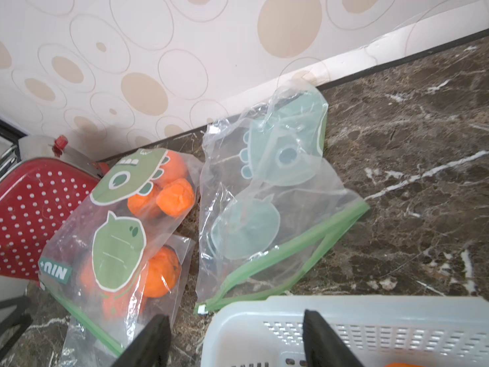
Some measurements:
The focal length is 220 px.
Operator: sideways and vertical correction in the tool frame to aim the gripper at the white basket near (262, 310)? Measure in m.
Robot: Right: 0.022 metres, down: 0.081 metres.
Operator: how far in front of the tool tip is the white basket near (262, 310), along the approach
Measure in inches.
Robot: 2.8 inches.
